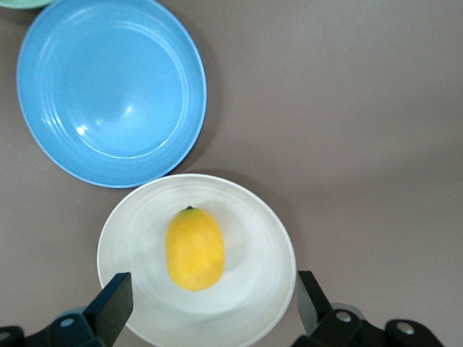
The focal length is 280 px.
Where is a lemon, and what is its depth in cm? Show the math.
Location: (195, 249)
Opposite edges: (192, 207), (197, 289)
Apparent span = √((197 - 192)² + (289 - 207)²) = 82 px
Real span ≈ 7.9 cm
Distance from the camera = focal length · real span / apparent span = 280 · 7.9 / 82 = 27.0 cm
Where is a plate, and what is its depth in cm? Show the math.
Location: (232, 314)
Opposite edges: (97, 260), (294, 260)
Apparent span = 294 - 97 = 197 px
Real span ≈ 21.3 cm
Distance from the camera = focal length · real span / apparent span = 280 · 21.3 / 197 = 30.3 cm
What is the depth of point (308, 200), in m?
0.314
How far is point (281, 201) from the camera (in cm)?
31.6
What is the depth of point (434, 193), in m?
0.300
